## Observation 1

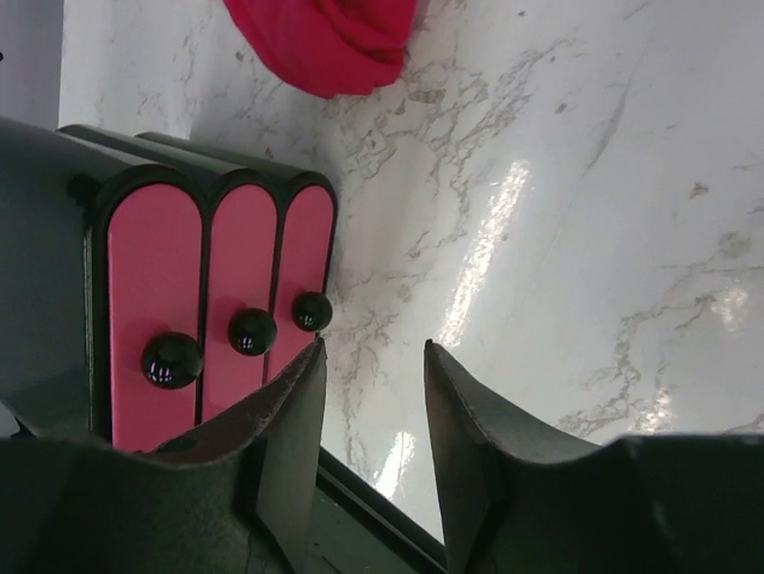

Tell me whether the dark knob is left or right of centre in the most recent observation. left
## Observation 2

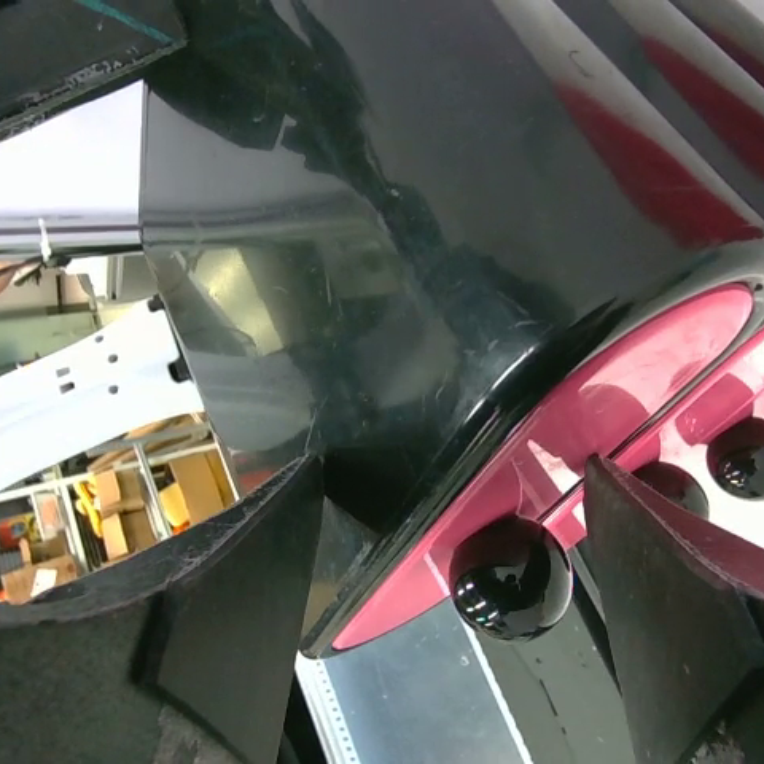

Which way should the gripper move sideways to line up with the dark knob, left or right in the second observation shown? right
